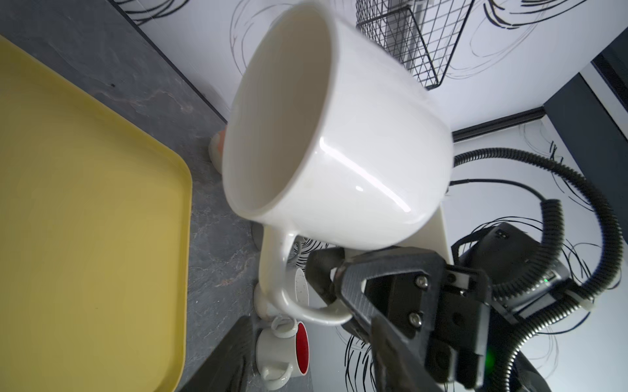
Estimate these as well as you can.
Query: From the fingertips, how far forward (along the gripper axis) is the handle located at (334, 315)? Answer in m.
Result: About 0.013 m.
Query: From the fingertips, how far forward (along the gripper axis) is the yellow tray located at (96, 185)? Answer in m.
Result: About 0.135 m.
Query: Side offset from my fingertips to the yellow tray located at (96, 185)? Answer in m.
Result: Left: 0.204 m.
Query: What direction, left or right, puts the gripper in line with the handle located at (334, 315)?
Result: Right.
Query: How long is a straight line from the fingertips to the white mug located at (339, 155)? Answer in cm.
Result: About 7.0 cm.
